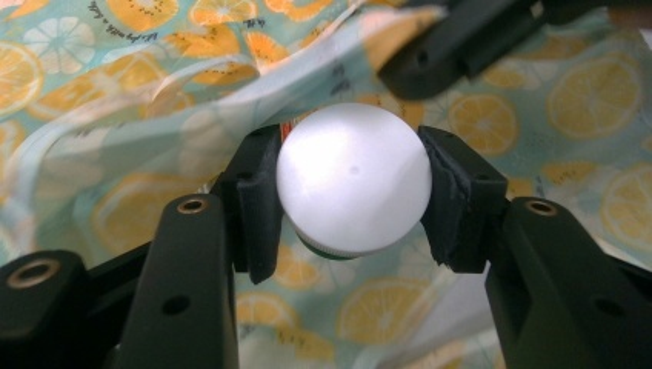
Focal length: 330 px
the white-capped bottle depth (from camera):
8 cm
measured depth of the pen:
no pen in this image
